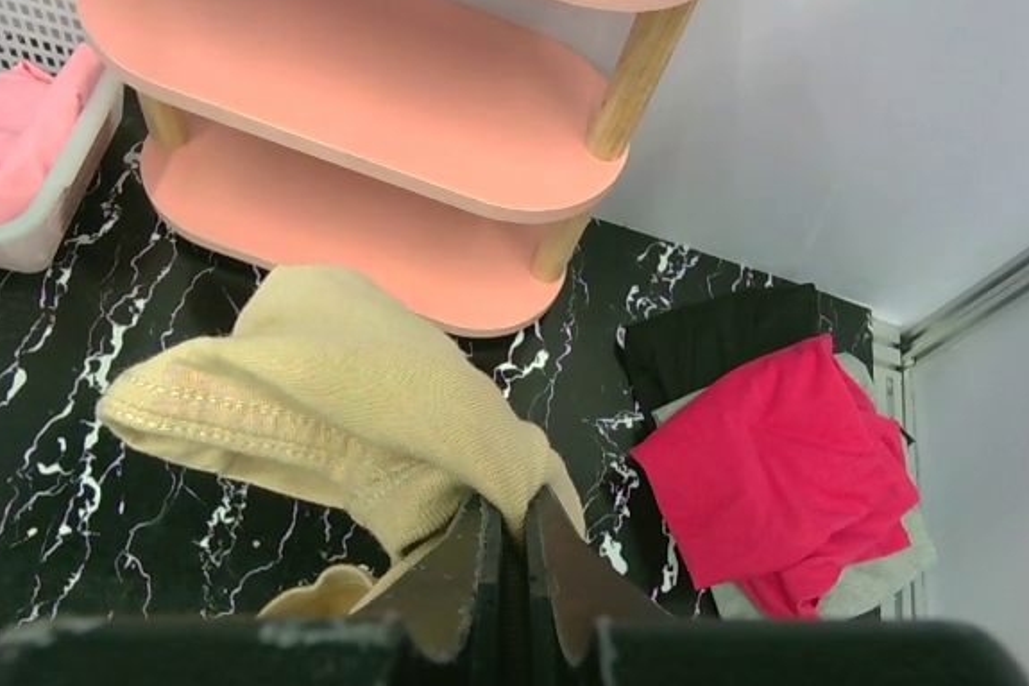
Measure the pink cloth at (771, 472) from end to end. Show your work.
Real span ≈ 18.0 cm
Opposite edges: (707, 388), (843, 566)
Apparent span = √((843 - 707)² + (566 - 388)²) = 224 px
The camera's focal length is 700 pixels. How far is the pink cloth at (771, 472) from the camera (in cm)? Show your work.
Distance = focal length × real span / apparent span = 700 × 18.0 / 224 = 56.2 cm
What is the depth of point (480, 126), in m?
0.50
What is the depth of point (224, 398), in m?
0.14
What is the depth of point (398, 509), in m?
0.15
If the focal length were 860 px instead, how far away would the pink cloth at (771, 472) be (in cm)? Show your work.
Distance = focal length × real span / apparent span = 860 × 18.0 / 224 = 69.1 cm
